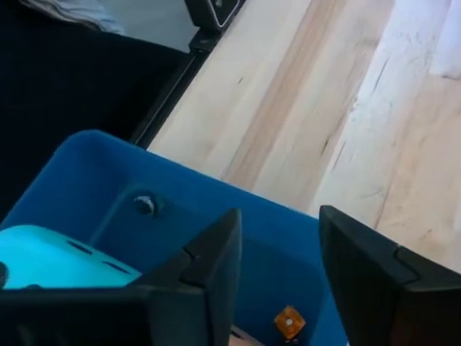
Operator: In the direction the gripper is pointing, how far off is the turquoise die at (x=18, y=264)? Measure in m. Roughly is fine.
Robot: 0.02 m
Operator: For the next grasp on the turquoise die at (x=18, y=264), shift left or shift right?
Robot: left
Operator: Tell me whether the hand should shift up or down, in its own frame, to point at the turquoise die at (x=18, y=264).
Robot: down
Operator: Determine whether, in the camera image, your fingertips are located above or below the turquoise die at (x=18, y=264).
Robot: above
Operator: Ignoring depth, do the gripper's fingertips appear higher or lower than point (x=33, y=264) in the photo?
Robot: higher
